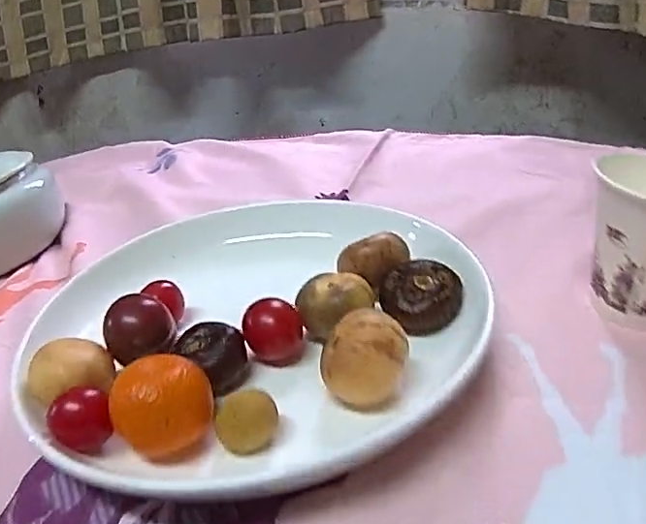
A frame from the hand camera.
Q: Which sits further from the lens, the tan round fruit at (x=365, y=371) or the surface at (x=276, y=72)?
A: The surface at (x=276, y=72).
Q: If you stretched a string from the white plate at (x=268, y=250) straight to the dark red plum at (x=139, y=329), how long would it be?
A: 12.7 cm.
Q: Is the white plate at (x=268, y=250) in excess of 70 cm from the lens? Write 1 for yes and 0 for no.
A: 0
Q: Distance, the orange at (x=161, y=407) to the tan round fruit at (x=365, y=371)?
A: 8.9 cm.
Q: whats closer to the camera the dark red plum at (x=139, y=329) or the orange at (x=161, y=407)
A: The orange.
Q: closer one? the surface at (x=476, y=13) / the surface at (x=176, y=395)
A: The surface at (x=176, y=395).
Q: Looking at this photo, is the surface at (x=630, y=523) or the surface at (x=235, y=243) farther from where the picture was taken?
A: The surface at (x=235, y=243).
